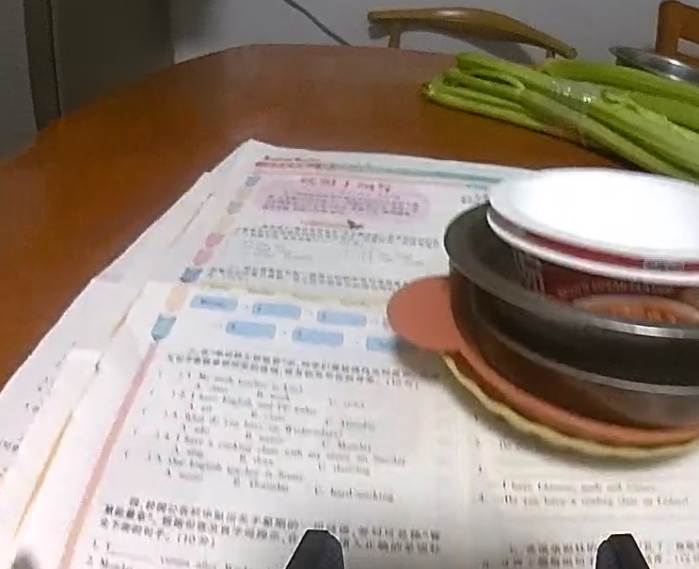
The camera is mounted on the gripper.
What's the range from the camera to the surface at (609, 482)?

About 0.190 m

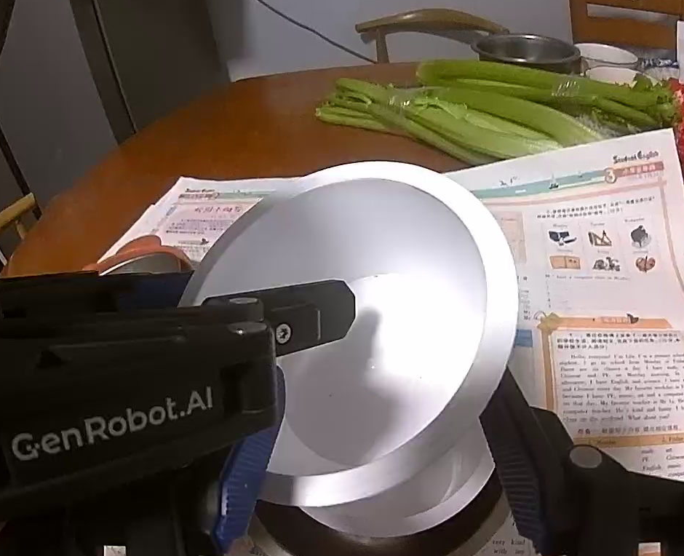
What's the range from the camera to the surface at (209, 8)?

About 1.302 m

